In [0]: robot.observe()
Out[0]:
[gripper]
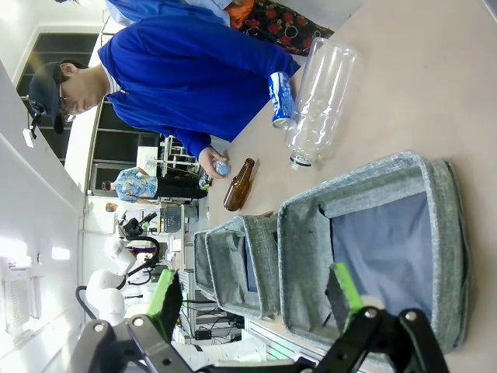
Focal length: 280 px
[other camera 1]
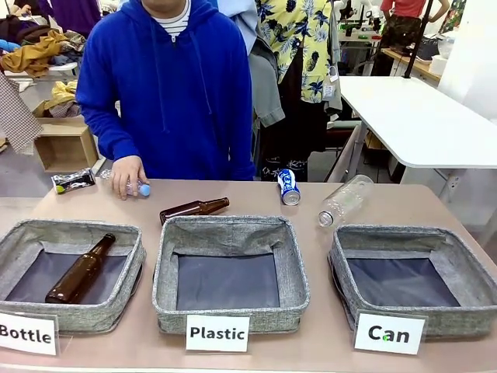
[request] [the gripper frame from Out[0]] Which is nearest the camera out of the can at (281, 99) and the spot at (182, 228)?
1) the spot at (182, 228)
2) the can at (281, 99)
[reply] 2)
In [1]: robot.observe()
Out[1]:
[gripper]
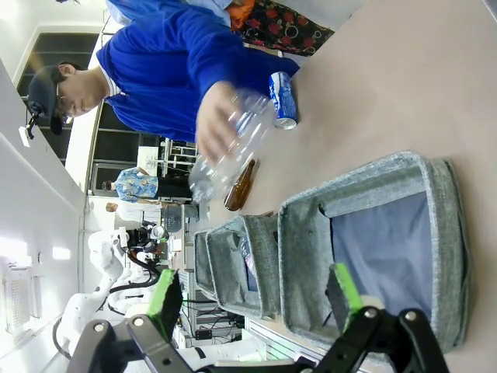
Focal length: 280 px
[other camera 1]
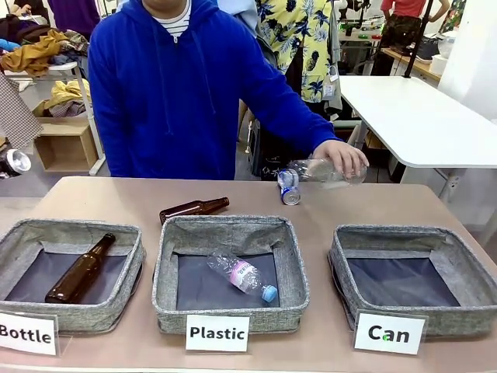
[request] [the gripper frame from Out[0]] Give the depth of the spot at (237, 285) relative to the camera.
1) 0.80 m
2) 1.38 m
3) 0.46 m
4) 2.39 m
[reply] 1)
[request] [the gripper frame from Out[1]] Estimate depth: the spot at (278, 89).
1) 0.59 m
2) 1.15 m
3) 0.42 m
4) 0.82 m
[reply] 1)
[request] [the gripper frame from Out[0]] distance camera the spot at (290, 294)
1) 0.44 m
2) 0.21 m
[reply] 1)
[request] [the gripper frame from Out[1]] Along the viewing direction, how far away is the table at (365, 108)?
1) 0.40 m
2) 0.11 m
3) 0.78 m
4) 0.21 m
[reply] 1)
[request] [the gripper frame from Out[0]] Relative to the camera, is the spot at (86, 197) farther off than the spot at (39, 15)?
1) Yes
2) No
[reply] 1)
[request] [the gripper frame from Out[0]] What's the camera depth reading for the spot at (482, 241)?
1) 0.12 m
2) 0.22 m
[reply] 2)
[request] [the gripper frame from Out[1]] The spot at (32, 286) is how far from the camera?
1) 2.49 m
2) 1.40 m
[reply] 1)
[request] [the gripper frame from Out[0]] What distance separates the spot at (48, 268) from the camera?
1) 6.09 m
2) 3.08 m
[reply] 2)
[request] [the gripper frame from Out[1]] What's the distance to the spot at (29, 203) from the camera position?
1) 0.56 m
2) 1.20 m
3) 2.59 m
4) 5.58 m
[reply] 3)
